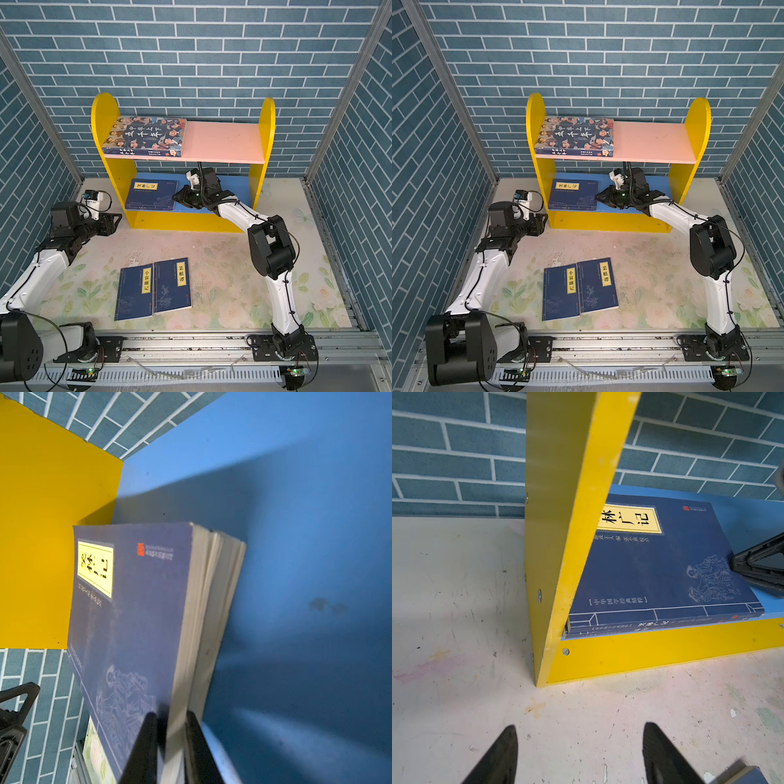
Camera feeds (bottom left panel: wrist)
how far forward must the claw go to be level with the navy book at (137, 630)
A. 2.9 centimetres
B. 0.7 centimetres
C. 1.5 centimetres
A.
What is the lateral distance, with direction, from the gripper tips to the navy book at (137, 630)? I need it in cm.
left 1.3 centimetres
